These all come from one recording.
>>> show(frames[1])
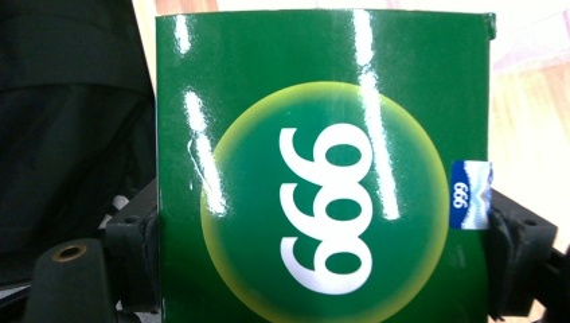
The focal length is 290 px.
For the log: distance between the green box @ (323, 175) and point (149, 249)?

4.2 cm

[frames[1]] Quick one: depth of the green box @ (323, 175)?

6.5 cm

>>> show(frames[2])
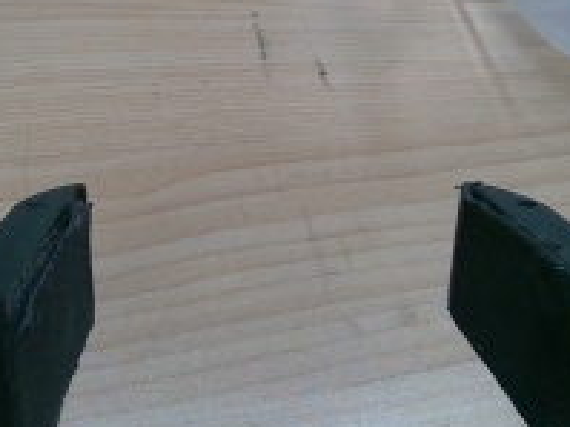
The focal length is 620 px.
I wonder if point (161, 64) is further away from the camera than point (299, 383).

yes

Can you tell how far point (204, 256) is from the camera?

18.2 cm

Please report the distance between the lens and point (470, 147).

22.2 cm

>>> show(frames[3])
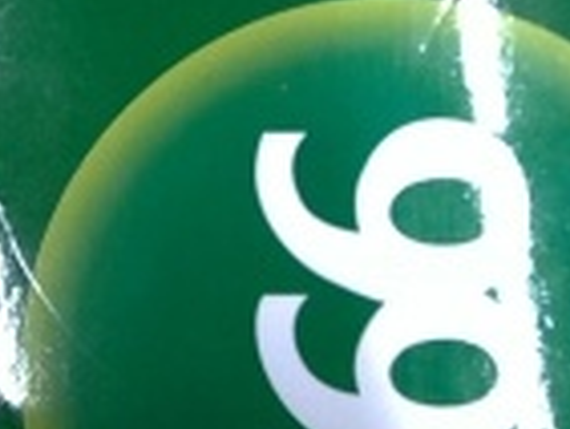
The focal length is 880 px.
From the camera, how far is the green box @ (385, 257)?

6.5 cm

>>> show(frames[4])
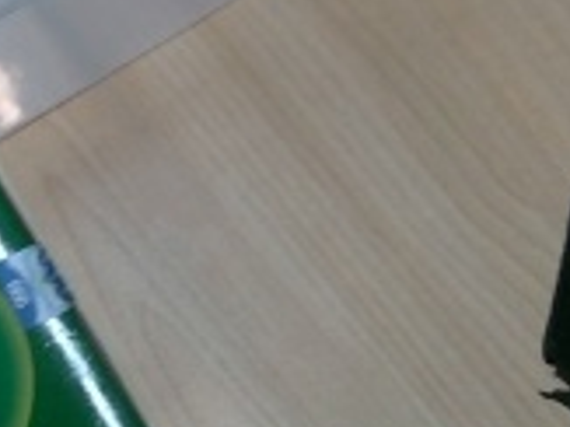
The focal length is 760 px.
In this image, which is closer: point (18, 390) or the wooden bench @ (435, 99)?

point (18, 390)

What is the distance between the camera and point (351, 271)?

25.4 cm

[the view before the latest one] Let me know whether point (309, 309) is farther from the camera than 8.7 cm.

no

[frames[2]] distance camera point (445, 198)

20.7 cm

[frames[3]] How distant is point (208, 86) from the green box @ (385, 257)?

1.8 cm

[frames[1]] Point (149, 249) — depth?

6.6 cm

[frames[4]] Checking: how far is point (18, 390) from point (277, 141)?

13.9 cm

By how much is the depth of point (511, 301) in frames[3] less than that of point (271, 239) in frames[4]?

18.2 cm

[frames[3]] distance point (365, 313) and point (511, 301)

1.1 cm

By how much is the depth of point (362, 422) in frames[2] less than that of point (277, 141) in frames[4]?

9.7 cm

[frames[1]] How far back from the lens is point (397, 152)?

6.5 cm

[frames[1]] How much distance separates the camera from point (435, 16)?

6.4 cm

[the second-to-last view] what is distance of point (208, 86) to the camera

6.5 cm

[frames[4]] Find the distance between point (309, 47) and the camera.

27.1 cm

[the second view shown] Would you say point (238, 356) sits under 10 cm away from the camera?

no

